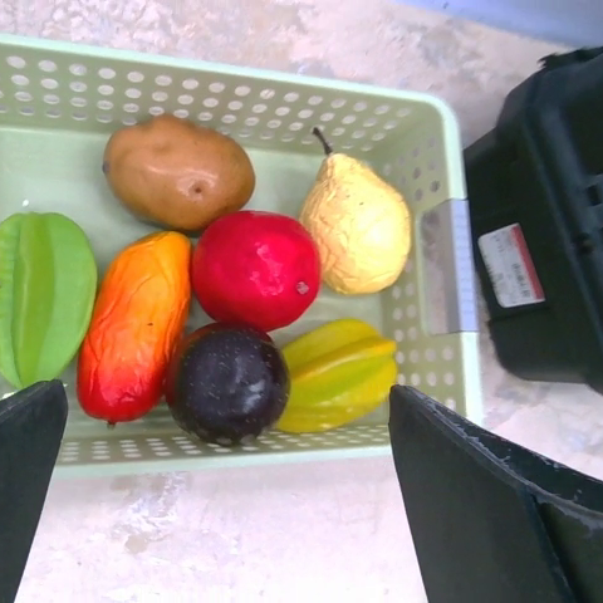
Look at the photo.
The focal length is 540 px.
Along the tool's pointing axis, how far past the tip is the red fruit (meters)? 0.125
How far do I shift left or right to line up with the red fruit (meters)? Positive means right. 0.009
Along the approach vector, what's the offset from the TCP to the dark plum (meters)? 0.068
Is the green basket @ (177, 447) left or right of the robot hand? left
